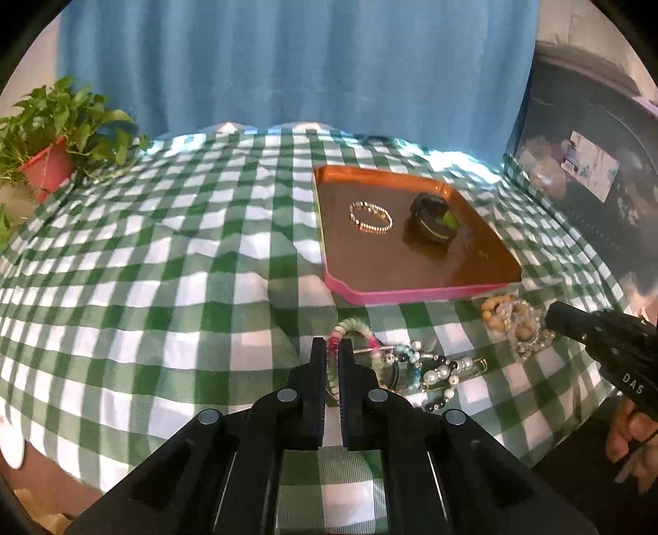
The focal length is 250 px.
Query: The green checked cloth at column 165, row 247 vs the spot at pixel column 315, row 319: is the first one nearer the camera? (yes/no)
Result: No.
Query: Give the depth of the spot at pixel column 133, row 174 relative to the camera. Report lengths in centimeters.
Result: 36.4 cm.
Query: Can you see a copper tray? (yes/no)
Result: Yes.
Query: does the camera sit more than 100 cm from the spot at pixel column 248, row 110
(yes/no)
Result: No.
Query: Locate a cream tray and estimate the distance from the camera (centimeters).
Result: Not visible.
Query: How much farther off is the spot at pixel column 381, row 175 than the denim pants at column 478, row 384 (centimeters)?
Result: Not in view.
